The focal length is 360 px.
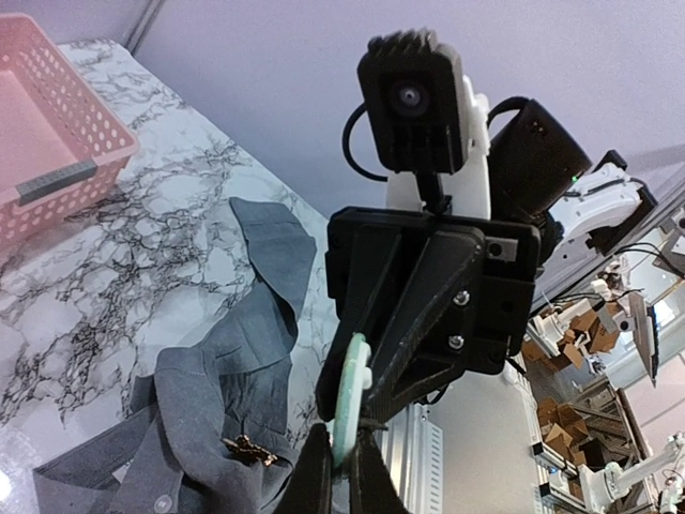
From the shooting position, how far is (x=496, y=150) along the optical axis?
0.197 metres

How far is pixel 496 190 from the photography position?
7.80 inches

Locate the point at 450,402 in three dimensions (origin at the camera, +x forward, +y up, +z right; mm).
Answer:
(577, -261, 191)

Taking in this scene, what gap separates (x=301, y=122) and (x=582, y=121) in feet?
1.698

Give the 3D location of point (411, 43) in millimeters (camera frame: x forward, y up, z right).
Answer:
(106, 69, 24)

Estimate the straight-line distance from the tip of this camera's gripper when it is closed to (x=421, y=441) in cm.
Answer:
44.6

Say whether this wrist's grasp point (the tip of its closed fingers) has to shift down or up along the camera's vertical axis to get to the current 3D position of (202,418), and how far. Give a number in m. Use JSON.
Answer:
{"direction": "down", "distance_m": 0.048}

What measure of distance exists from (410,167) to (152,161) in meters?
0.410

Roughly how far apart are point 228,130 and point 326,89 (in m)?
0.208

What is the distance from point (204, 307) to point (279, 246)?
0.153 metres

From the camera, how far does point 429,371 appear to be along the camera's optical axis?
0.135 m

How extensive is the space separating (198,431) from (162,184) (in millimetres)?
329

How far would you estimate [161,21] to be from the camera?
566 millimetres

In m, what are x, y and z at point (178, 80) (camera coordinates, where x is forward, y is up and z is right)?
(0.624, 0.338, -0.320)

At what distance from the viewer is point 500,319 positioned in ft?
0.489

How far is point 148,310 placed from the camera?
307 millimetres

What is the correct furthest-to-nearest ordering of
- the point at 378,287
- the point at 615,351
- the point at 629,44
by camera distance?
1. the point at 615,351
2. the point at 629,44
3. the point at 378,287

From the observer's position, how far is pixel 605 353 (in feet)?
11.536

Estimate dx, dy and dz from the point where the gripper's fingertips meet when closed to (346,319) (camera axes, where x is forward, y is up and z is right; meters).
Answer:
(0.026, 0.030, 0.002)

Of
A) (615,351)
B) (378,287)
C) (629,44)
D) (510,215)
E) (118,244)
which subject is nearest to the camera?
(378,287)

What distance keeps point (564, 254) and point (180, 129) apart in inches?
23.62

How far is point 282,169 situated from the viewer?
68.1cm

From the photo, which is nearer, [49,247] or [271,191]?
[49,247]

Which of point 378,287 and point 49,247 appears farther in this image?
point 49,247

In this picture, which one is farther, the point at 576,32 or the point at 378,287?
the point at 576,32

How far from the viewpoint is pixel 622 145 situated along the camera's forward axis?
0.529 meters

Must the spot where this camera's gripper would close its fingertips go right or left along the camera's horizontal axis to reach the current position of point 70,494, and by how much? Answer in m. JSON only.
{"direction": "left", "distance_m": 0.162}
